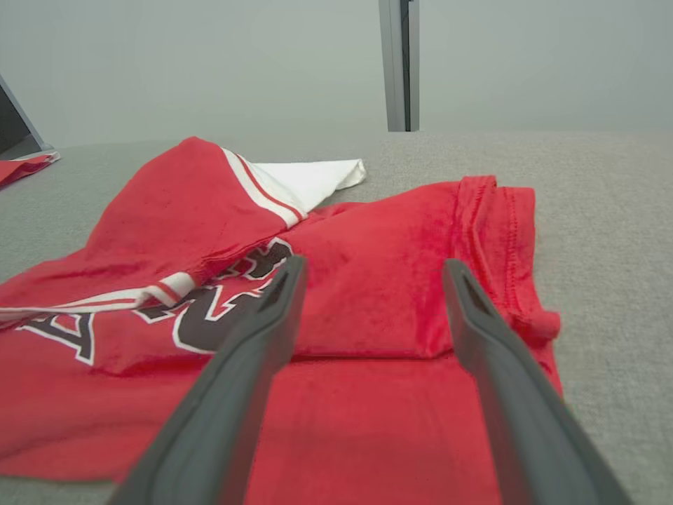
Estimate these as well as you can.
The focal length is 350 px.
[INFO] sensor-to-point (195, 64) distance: 28.9 in
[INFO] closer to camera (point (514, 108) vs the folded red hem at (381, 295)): The folded red hem at (381, 295)
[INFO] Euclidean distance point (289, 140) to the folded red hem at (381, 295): 11.6 in
